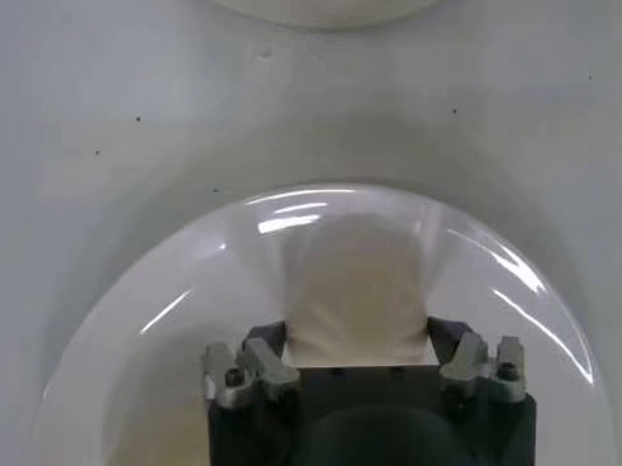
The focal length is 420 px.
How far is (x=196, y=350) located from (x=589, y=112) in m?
0.290

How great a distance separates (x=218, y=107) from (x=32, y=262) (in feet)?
0.454

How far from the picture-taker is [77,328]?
24.8 cm

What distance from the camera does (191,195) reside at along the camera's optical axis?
0.831 ft

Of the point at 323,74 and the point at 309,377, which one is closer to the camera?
the point at 309,377

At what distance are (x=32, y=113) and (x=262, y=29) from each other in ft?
0.465

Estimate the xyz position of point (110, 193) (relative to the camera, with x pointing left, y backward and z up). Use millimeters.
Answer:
(115, -253, 23)

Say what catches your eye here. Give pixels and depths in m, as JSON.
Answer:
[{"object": "plate", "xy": [195, 291], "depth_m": 0.238}]

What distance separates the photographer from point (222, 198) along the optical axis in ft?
0.832

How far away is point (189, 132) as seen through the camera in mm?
255

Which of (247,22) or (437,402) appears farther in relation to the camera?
(247,22)

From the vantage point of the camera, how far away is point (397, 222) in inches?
9.15

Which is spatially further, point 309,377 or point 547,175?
point 547,175

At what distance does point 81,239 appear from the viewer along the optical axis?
251 mm

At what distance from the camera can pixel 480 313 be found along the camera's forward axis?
24.2 centimetres

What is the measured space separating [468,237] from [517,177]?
6.3 cm

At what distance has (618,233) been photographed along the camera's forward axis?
25.7 centimetres

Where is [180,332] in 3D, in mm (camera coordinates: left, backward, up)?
(73, -241, -56)
